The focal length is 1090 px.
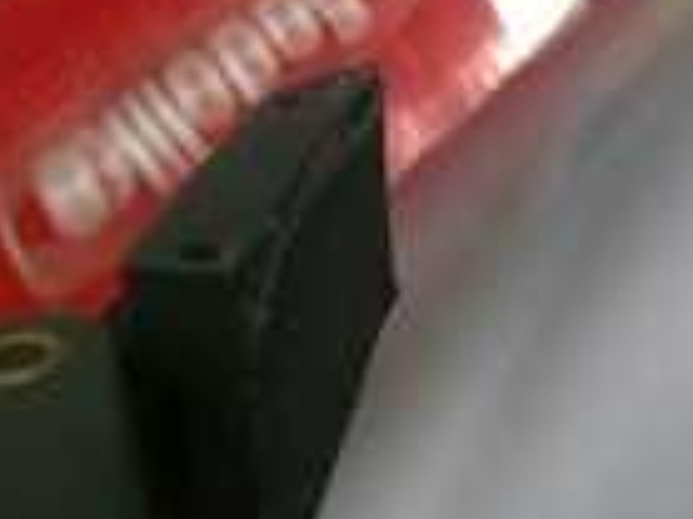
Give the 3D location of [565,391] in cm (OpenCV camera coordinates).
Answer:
(3.9, 2.3, 19.2)

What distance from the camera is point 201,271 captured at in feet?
0.25

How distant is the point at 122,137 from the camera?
0.439ft

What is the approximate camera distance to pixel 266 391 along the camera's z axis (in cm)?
7.8

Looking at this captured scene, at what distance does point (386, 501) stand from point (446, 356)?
2.6cm

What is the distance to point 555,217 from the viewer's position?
20.1 cm

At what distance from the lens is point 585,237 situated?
7.85 inches

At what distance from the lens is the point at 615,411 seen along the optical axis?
19.0 centimetres

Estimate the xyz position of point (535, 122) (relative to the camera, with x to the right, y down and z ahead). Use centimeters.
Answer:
(2.8, -2.0, 16.0)

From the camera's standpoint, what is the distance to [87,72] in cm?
14.0

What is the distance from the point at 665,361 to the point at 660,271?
1.7 cm

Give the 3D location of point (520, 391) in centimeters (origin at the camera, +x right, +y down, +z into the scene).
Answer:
(3.1, 2.3, 19.2)

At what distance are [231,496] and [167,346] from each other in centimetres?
1.1

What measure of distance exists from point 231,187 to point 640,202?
0.13 metres

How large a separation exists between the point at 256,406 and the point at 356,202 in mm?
24

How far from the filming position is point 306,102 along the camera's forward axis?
100 mm

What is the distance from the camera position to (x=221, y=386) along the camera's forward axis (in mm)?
77
